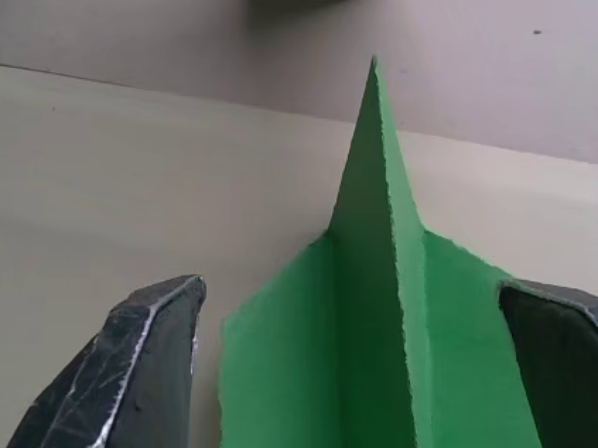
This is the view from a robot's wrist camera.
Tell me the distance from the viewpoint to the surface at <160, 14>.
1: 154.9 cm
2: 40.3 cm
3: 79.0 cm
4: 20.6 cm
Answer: 4
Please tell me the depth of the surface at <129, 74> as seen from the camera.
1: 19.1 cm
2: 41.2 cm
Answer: 1
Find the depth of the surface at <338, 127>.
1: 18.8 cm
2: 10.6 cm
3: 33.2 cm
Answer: 1
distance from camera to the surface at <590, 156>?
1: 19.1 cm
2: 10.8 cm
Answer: 1
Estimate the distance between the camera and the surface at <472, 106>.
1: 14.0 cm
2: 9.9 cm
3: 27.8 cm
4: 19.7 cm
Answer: 4
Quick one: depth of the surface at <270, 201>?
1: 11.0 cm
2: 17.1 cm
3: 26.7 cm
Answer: 2
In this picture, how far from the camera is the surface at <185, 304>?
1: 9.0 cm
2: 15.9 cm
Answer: 1
